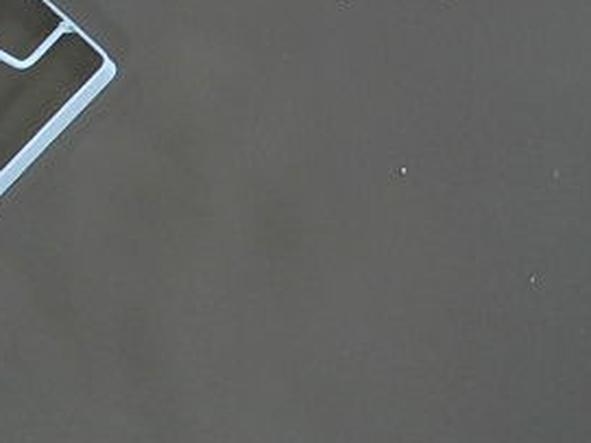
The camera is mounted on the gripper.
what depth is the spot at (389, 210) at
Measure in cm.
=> 41.0 cm
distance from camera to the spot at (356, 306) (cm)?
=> 40.5 cm
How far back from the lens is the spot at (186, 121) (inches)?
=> 16.6 in
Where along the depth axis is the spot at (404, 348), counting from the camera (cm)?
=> 40.1 cm
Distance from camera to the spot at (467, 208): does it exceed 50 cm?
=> no
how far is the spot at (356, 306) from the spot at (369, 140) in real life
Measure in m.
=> 0.068 m
